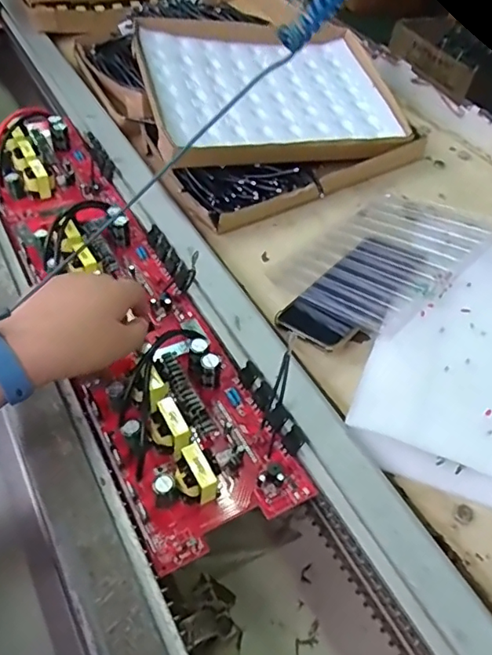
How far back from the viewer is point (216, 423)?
428mm

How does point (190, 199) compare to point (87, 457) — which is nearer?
point (87, 457)

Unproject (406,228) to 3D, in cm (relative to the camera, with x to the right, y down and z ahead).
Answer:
(18.1, -11.1, 60.1)

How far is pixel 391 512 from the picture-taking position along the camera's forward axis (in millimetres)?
390

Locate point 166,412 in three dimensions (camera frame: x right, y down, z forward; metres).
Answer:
(-0.060, 0.064, 0.402)

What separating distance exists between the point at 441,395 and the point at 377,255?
7.19 inches

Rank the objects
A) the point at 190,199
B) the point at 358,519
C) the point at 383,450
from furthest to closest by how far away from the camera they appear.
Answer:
the point at 190,199 > the point at 383,450 > the point at 358,519

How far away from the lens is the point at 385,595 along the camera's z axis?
35.9 centimetres

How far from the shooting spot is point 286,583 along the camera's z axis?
0.46 metres

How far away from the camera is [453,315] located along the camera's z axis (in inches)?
19.68

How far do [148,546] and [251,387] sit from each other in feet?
0.49

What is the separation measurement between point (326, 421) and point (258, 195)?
296mm

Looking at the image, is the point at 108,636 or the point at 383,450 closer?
the point at 108,636

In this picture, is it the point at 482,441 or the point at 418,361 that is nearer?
the point at 482,441

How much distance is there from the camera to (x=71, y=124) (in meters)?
0.69

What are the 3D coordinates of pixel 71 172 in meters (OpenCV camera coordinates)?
(-0.209, -0.186, 0.644)

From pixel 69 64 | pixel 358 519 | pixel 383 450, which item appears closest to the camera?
pixel 358 519

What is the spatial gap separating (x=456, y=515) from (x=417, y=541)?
50 mm

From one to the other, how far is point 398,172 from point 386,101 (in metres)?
0.10

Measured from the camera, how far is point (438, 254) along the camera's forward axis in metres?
0.55

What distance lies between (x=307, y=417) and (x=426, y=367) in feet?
0.37

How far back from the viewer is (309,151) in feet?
2.07

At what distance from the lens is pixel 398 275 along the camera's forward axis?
1.766 feet
